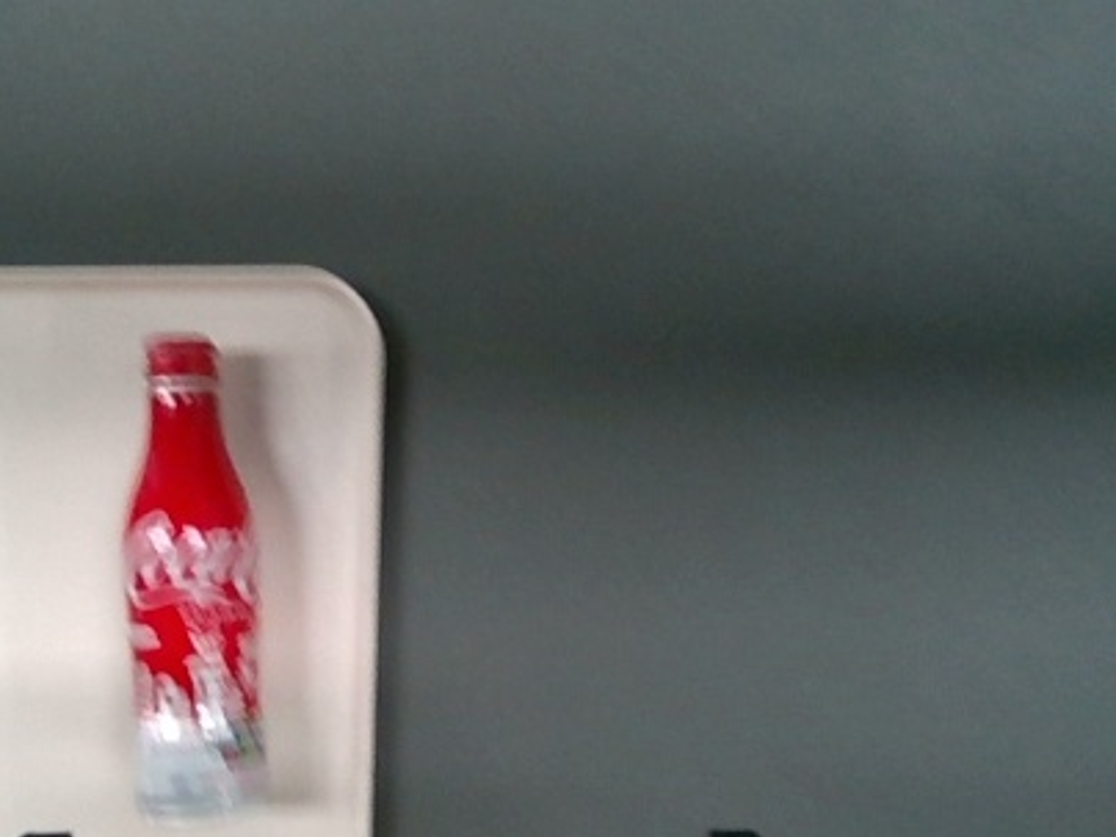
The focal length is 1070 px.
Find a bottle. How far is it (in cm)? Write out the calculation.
Position in the image: (191, 540)
Edges: (181, 334), (200, 817)
Size in pixels = √((200 - 181)² + (817 - 334)²) = 483 px
Real size ≈ 19.5 cm
Depth = focal length · real size / size in pixels = 1070 · 19.5 / 483 = 43.2 cm
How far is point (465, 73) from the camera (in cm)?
45.6
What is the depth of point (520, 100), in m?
0.453
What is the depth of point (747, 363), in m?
0.439
